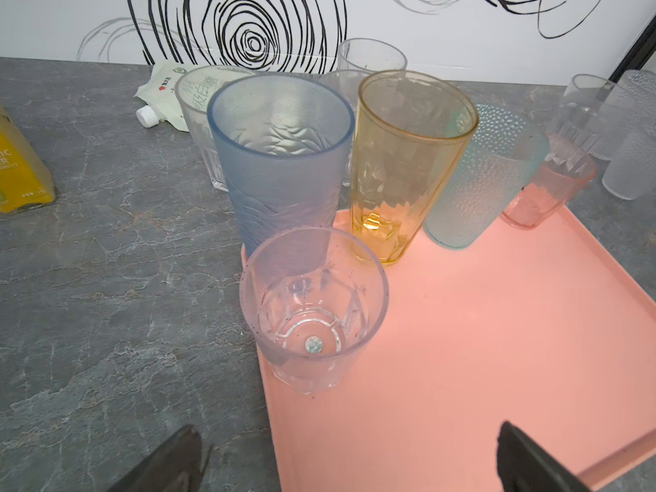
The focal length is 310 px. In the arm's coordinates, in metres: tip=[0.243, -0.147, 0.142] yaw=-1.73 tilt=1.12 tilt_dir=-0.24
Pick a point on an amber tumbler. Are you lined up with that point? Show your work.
Amber tumbler: pixel (416, 118)
Going straight down, the gripper lands at: (312, 481)
Error right in the image ~ 0.060 m
Error up in the image ~ 0.219 m
Image right, in the arm's axes = (cos(yaw), sin(yaw)) = (cos(-1.73), sin(-1.73)) = (-0.159, -0.987)
Image up, in the arm's axes = (-sin(yaw), cos(yaw)) = (0.987, -0.159)
Move = error right * image right + error up * image up = 0.060 * (-0.159, -0.987) + 0.219 * (0.987, -0.159) = (0.207, -0.094) m
Goal = tip + move = (0.243, -0.147) + (0.207, -0.094) = (0.450, -0.241) m
Length of the move = sqrt(0.207**2 + (-0.094)**2) = 0.227 m
Lined up (within 0.02 m)? 0.227 >= 0.02, so no
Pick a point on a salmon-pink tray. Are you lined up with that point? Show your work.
Salmon-pink tray: pixel (522, 333)
Going straight down, the gripper lands at: (312, 481)
Error right in the image ~ 0.185 m
Error up in the image ~ 0.106 m
Image right, in the arm's axes = (cos(yaw), sin(yaw)) = (cos(-1.73), sin(-1.73)) = (-0.159, -0.987)
Image up, in the arm's axes = (-sin(yaw), cos(yaw)) = (0.987, -0.159)
Move = error right * image right + error up * image up = 0.185 * (-0.159, -0.987) + 0.106 * (0.987, -0.159) = (0.075, -0.199) m
Goal = tip + move = (0.243, -0.147) + (0.075, -0.199) = (0.318, -0.346) m
Length of the move = sqrt(0.075**2 + (-0.199)**2) = 0.213 m
Lined up (within 0.02 m)? 0.213 >= 0.02, so no
